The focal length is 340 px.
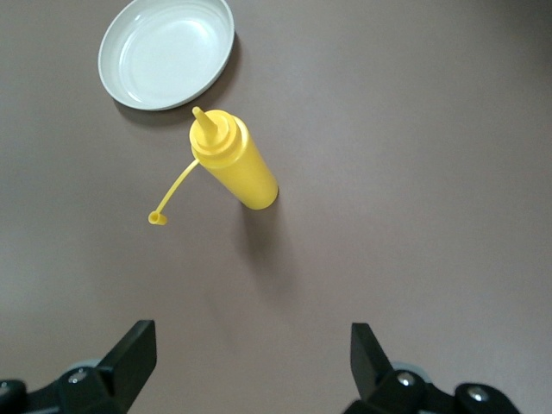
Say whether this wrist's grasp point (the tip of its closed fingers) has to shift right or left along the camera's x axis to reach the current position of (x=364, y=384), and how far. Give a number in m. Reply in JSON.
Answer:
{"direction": "right", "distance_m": 0.043}

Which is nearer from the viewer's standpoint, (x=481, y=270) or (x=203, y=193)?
(x=481, y=270)

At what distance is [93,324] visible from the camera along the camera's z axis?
1.271ft

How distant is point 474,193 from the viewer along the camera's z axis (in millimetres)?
341

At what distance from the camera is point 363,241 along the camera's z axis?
0.35m

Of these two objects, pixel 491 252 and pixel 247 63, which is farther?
pixel 247 63

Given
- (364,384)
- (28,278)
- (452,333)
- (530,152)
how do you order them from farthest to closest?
(28,278) > (530,152) > (452,333) > (364,384)

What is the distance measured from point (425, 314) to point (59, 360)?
0.41 m

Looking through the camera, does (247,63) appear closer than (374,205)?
No

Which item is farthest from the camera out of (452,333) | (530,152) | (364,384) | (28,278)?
(28,278)

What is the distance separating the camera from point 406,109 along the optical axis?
378 millimetres

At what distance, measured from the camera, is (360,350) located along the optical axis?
0.421 ft

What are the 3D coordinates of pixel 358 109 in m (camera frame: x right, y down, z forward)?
(0.094, -0.116, 0.390)

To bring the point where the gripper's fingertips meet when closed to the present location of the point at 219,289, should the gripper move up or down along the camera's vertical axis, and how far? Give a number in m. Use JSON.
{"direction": "down", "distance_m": 0.030}

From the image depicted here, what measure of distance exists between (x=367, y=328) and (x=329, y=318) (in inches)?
8.37

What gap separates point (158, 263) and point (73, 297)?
117 millimetres

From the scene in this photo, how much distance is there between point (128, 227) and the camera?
0.41 meters

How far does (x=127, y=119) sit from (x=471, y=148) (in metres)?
0.43

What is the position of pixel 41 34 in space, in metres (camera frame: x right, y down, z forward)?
(-0.380, -0.280, 0.532)

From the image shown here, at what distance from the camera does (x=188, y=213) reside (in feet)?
1.31

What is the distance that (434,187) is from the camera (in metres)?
0.35

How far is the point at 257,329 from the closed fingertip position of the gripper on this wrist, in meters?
0.20

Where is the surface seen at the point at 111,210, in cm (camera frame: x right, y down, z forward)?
(-21.1, 0.3, 42.2)

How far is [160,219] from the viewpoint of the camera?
0.835ft

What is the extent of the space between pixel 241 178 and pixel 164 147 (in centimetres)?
19.0

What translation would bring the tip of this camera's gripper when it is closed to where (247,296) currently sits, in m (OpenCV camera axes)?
(-0.022, 0.035, 0.196)

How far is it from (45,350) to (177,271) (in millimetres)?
187
